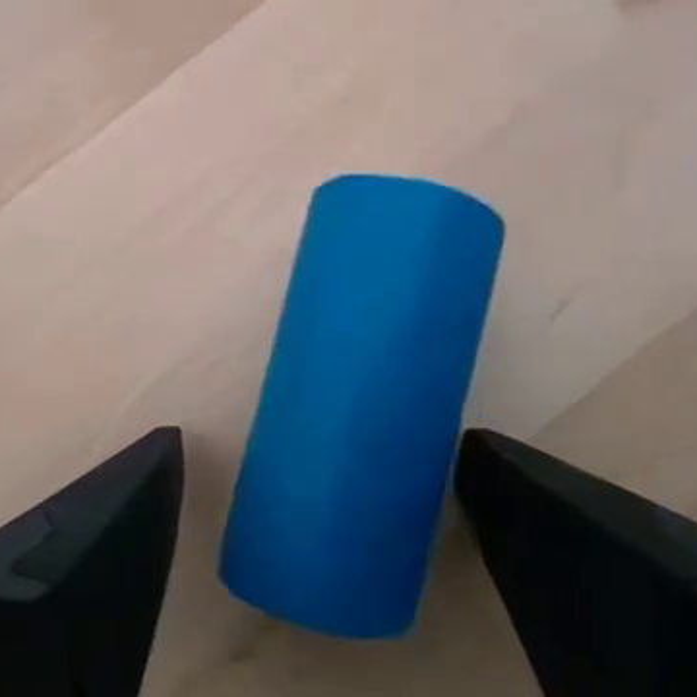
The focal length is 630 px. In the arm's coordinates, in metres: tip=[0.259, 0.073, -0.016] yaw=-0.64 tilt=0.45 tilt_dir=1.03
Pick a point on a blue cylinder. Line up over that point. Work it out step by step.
Blue cylinder: pixel (363, 397)
Spot straight below the gripper: (322, 464)
Offset right in the picture ≈ 0.004 m
Offset up in the picture ≈ 0.011 m
Picture right, in the arm's axes = (cos(yaw), sin(yaw)) = (cos(-0.64), sin(-0.64)) = (0.802, -0.597)
Picture up, in the arm's axes = (-sin(yaw), cos(yaw)) = (0.597, 0.802)
Move = offset right × picture right + offset up × picture up = 0.004 × (0.802, -0.597) + 0.011 × (0.597, 0.802) = (0.010, 0.006) m
Target = tip + move = (0.259, 0.073) + (0.010, 0.006) = (0.269, 0.079) m
Length of the move = √(0.010² + 0.006²) = 0.012 m
Lined up to begin with (within 0.02 m)? 0.012 < 0.02, so yes
